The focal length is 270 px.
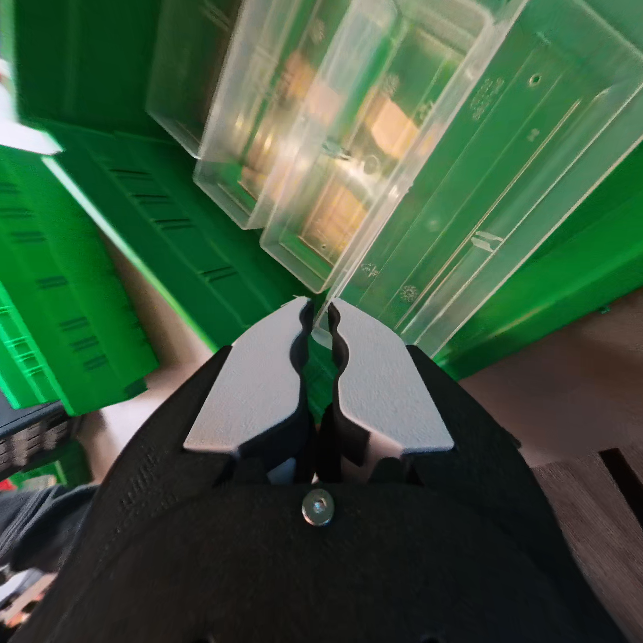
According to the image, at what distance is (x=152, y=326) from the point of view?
34.4 centimetres

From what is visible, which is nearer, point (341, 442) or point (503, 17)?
point (341, 442)

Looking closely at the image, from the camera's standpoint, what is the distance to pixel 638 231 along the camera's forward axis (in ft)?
0.35

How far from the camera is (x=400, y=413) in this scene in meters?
0.07

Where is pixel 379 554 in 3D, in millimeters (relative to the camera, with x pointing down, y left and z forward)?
(38, -9, 44)

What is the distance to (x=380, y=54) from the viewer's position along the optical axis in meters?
0.15

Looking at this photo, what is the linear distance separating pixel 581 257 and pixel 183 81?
26.3cm

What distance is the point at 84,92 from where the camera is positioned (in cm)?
17.1

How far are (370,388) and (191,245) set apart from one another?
0.529 feet

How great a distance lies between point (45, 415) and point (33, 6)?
55.0 centimetres

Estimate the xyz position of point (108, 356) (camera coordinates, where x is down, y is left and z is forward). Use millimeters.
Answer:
(40, 246, 311)

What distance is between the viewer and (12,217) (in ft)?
0.85

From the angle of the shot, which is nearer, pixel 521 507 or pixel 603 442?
pixel 521 507

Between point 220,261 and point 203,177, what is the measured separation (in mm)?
61

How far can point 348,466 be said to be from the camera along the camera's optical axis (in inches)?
5.14

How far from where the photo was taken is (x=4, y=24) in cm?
13.5

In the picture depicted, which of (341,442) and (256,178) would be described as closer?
(341,442)

